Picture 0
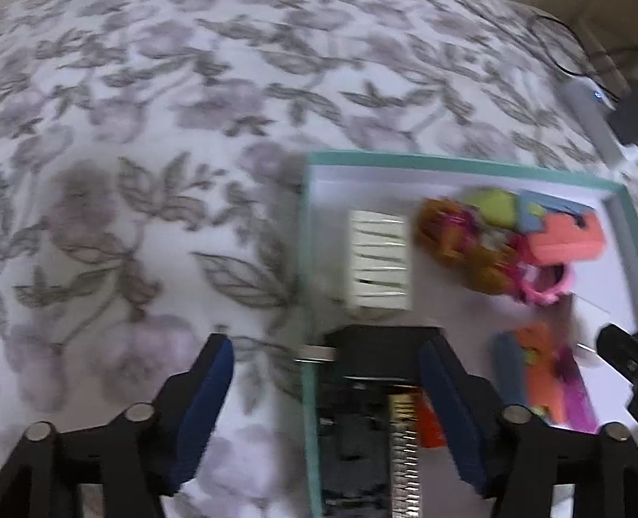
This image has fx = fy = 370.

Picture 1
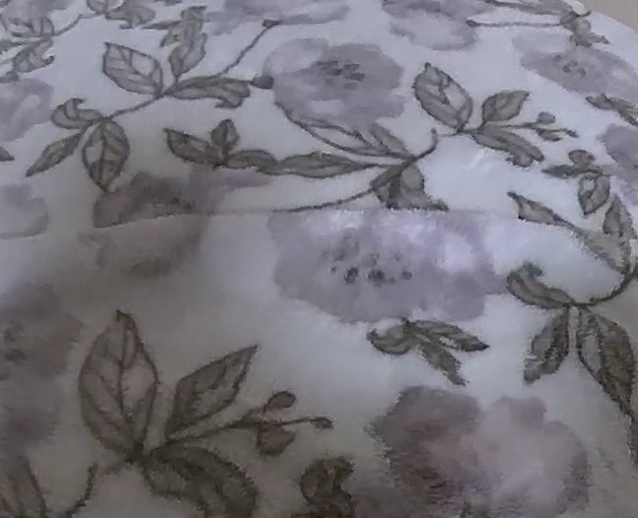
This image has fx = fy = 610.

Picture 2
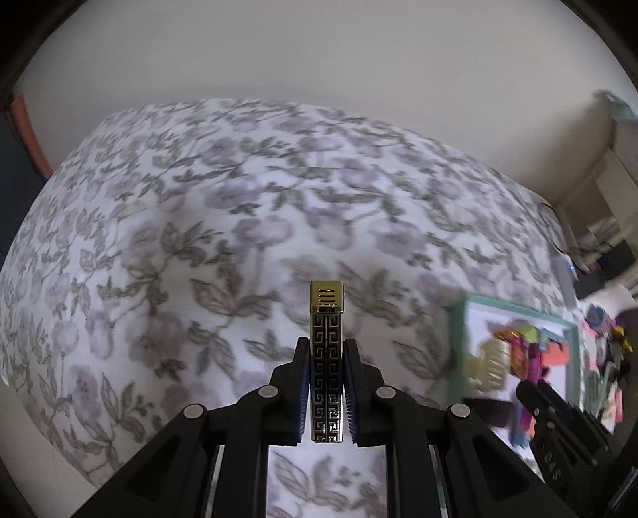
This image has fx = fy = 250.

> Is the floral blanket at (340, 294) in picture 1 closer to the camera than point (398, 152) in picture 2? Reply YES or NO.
YES.
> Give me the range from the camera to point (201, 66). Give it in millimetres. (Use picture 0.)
271 mm.
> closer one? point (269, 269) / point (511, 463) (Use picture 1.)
Point (511, 463).
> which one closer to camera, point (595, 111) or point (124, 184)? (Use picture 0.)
Point (124, 184).
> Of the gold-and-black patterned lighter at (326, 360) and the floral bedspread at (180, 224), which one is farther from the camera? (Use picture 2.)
The floral bedspread.
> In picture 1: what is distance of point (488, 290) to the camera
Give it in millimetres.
197 mm.
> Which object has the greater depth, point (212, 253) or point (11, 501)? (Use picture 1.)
Point (212, 253).
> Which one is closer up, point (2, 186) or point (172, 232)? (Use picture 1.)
Point (172, 232).
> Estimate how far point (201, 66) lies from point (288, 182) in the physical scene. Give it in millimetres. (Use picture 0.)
141 mm.
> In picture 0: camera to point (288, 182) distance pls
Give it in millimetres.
240 mm.
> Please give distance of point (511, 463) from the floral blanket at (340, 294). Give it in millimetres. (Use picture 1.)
75 mm.
